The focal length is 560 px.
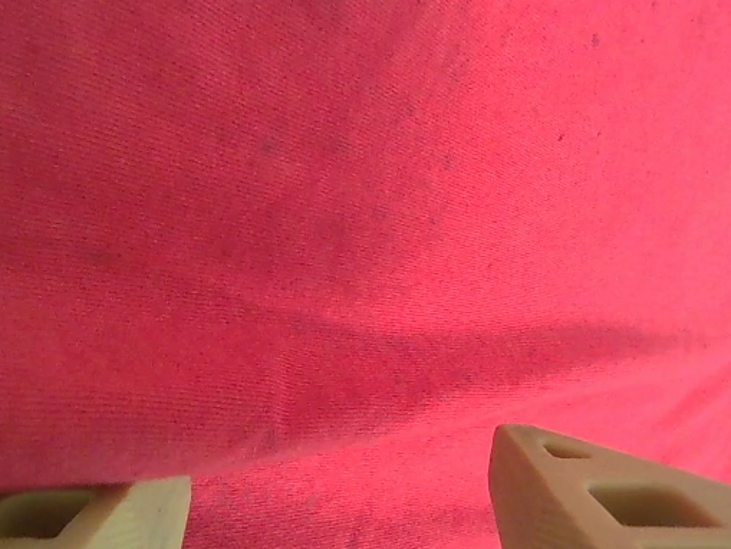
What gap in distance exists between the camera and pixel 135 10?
0.064 metres

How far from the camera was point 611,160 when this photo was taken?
6.07 inches

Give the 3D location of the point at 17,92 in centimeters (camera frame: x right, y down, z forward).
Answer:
(-3.9, -2.0, 5.9)

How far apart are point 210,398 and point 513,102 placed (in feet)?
0.277

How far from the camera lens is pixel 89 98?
0.210 ft

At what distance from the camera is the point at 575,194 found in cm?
14.8

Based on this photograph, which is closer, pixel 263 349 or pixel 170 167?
pixel 170 167

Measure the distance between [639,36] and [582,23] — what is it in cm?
2.8

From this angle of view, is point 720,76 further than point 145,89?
Yes

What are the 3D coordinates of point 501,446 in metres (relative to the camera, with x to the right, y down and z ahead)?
(0.021, 0.027, 0.090)

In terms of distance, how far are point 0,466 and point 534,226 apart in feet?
0.391

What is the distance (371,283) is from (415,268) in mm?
12

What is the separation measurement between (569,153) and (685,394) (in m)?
0.188

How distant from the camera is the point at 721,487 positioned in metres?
0.073

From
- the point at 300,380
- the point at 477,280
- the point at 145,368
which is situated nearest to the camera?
the point at 145,368

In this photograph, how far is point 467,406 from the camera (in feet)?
0.470

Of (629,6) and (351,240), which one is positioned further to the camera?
(629,6)

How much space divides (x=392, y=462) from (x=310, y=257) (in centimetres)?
6.4

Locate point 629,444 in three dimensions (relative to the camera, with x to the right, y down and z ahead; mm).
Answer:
(112, 72, 246)

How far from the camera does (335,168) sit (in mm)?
93

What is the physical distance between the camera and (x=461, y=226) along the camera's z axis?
122 millimetres

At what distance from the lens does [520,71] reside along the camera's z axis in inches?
4.57

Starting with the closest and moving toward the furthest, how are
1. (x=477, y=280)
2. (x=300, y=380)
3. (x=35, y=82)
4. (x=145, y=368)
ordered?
(x=35, y=82) → (x=145, y=368) → (x=300, y=380) → (x=477, y=280)
